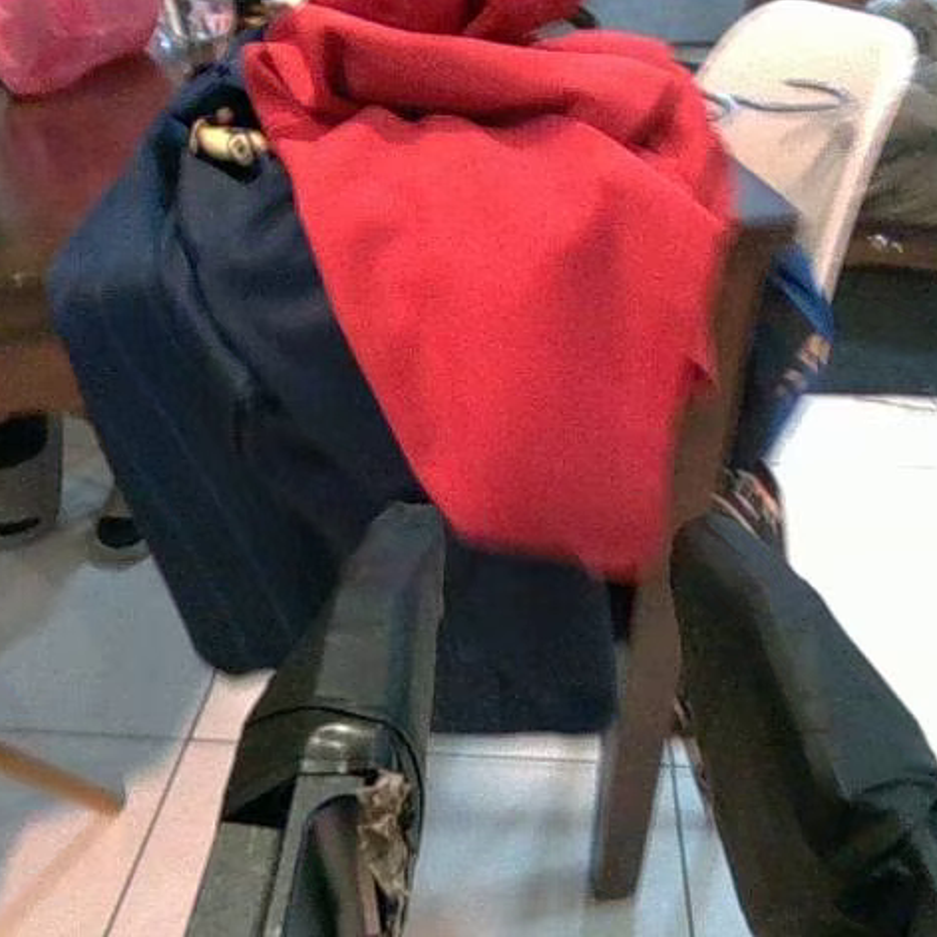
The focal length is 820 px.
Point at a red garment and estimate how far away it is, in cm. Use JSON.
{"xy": [512, 195], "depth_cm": 31.0}
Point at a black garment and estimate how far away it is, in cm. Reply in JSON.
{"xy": [251, 448], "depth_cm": 35.3}
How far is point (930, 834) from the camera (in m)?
0.060
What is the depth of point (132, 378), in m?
0.344
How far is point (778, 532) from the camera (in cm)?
57.7
